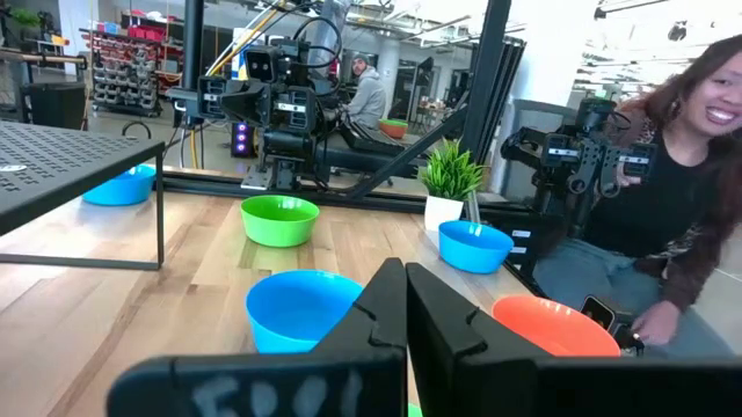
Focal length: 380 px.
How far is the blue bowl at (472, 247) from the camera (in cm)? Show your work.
Actual span ≈ 12.4 cm
Opposite edges: (440, 240), (507, 255)
Apparent span = √((507 - 440)² + (255 - 240)²) = 69 px
Depth = focal length × actual span / apparent span = 380 × 12.4 / 69 = 68.3 cm
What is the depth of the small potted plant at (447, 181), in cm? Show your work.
Actual span ≈ 17.5 cm
Opposite edges: (424, 219), (467, 150)
Apparent span = √((467 - 424)² + (219 - 150)²) = 81 px
Depth = focal length × actual span / apparent span = 380 × 17.5 / 81 = 82.1 cm
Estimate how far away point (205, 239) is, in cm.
60.5
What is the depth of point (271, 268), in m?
0.564
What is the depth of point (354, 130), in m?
1.501
